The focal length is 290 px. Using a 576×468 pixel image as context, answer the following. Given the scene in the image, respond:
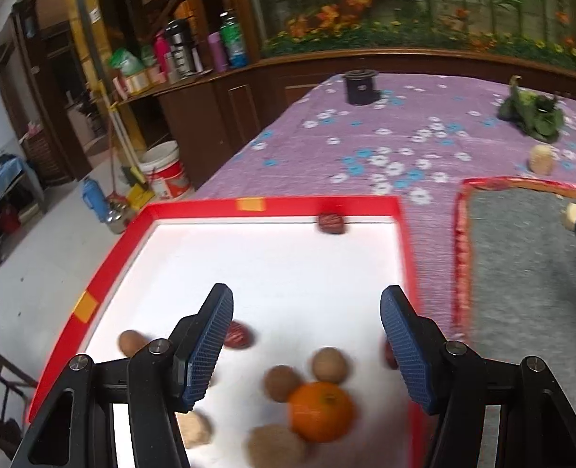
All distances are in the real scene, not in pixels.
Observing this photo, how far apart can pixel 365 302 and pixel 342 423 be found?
0.09 m

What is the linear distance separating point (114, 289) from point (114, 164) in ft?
8.58

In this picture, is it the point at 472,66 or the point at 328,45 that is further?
the point at 328,45

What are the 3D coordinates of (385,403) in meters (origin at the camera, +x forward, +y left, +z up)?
(0.140, -0.054, -0.098)

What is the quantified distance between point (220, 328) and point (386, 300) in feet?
0.20

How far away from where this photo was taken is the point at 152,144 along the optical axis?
1.98 metres

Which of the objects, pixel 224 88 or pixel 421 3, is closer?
pixel 421 3

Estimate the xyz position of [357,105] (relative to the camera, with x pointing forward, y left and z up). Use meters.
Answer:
(0.513, -0.132, 0.246)

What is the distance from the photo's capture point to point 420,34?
1034 mm

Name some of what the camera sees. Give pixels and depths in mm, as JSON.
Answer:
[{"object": "red-rimmed tray", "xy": [271, 205], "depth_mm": 272}, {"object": "orange", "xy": [321, 411], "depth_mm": 121}]

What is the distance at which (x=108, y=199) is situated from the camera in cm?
186.8

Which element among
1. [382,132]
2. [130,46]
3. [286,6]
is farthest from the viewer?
[130,46]

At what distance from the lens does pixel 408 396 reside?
0.14m

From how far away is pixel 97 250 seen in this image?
1.72m

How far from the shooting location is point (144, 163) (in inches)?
72.06

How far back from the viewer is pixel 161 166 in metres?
1.79

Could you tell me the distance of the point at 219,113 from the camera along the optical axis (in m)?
1.44

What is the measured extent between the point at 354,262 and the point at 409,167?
0.17 meters
